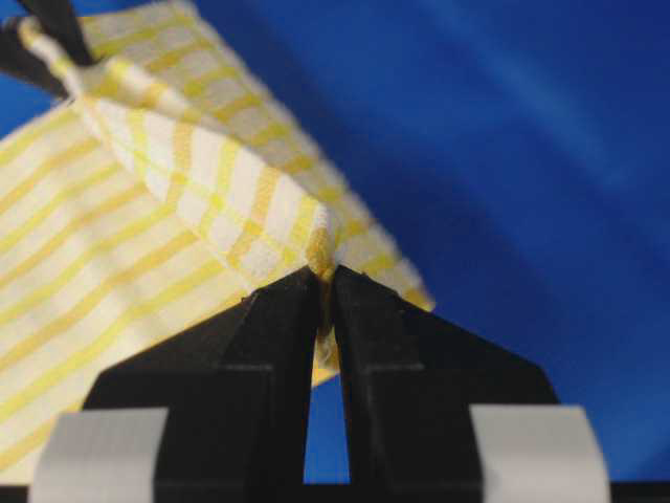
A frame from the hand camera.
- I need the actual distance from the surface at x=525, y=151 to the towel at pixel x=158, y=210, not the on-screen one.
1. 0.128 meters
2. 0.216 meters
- 1
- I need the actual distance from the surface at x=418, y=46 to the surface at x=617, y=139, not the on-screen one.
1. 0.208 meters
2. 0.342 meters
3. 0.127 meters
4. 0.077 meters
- 4
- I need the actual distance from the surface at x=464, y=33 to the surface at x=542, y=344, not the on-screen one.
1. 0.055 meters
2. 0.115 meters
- 2
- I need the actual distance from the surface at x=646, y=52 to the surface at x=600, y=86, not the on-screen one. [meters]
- 0.020 meters
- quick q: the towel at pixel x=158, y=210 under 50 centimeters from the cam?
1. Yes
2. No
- 1
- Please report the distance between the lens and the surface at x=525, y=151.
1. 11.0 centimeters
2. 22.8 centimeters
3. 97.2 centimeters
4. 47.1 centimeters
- 2
